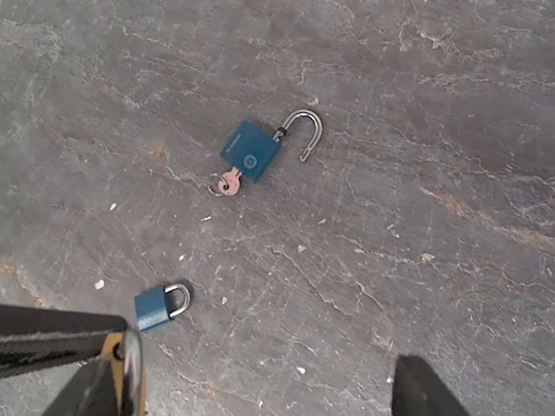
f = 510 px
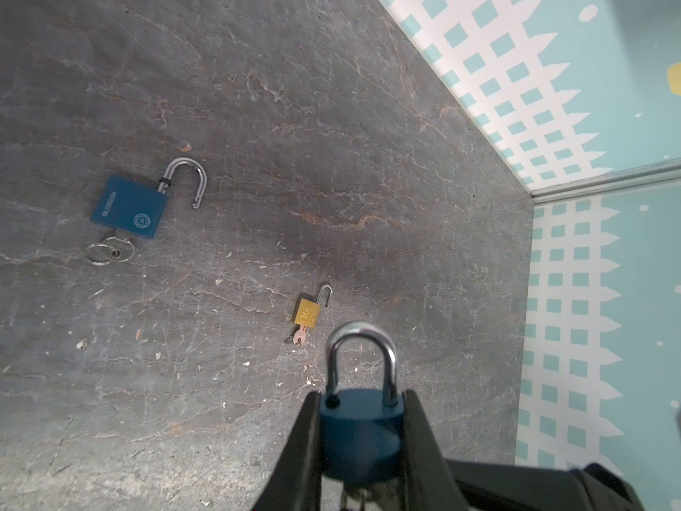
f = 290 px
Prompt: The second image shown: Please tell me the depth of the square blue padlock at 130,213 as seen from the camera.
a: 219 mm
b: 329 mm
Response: a

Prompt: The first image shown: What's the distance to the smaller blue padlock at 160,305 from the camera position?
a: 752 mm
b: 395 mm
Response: b

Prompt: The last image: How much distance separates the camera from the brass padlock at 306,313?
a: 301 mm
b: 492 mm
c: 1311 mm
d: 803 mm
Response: a

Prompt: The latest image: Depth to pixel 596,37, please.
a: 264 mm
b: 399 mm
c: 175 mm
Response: b

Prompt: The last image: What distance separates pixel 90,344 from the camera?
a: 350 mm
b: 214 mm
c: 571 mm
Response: b

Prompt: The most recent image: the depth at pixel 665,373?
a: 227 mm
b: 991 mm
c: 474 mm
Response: c

